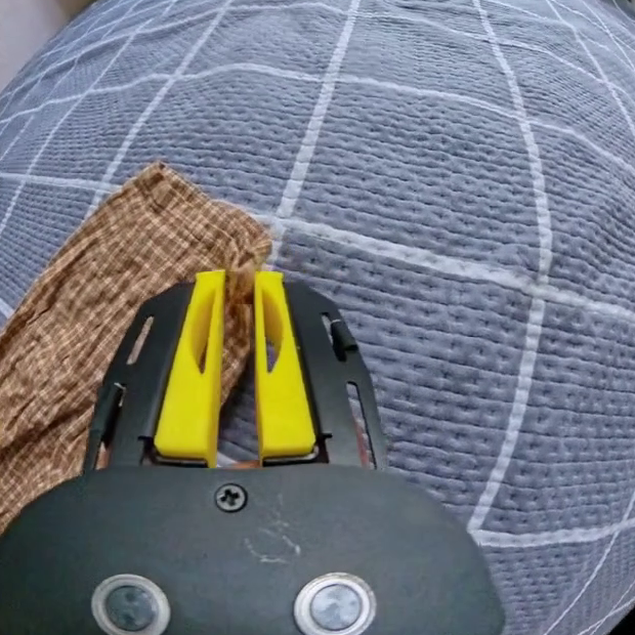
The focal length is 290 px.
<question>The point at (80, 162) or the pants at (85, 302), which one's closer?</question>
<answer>the pants at (85, 302)</answer>
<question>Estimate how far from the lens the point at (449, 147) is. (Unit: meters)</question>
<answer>approx. 0.201 meters</answer>
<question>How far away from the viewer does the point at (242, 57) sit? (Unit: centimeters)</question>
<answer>approx. 23.3 centimeters</answer>
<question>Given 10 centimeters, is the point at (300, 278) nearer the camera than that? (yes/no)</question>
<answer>no</answer>
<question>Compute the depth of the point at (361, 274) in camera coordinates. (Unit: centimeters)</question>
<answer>approx. 18.8 centimeters</answer>
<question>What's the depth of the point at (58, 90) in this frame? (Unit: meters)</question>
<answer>approx. 0.282 meters</answer>
